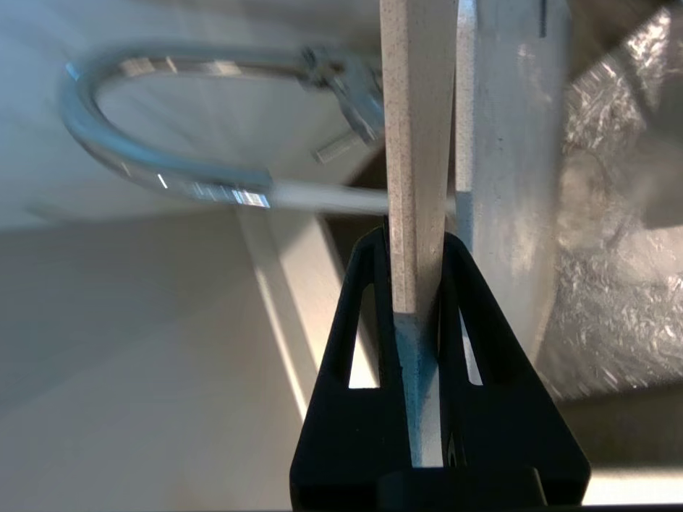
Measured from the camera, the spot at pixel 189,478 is 66.0 centimeters away.
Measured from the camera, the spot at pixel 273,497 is 70.4 centimeters away.
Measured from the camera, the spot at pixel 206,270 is 77.5 centimeters away.
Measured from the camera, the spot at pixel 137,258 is 73.0 centimeters away.
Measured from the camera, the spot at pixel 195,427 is 68.7 centimeters away.
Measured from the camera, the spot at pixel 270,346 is 78.4 centimeters away.
